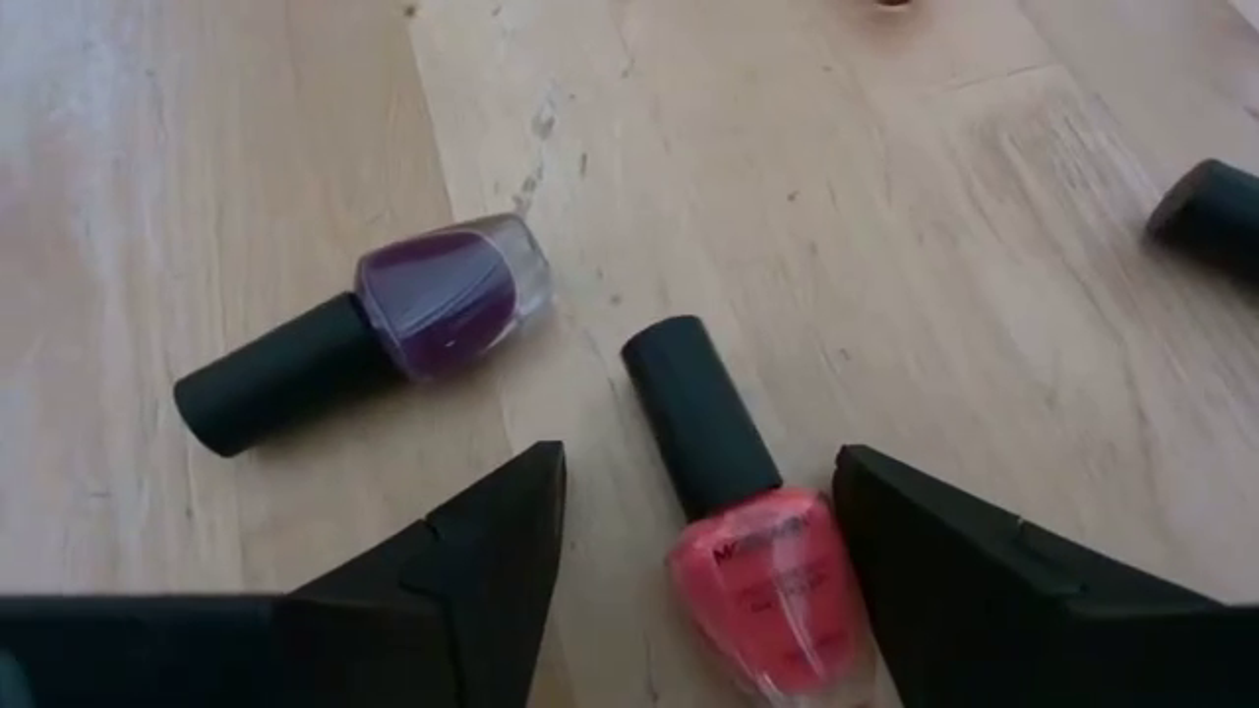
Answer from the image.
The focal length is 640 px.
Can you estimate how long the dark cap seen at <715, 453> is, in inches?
1.1
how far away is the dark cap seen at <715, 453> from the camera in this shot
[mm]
89
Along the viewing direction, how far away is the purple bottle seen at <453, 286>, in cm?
9.7
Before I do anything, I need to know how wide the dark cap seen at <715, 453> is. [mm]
14
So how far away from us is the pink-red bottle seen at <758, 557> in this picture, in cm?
8.2
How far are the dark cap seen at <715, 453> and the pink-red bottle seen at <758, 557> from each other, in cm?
1.5
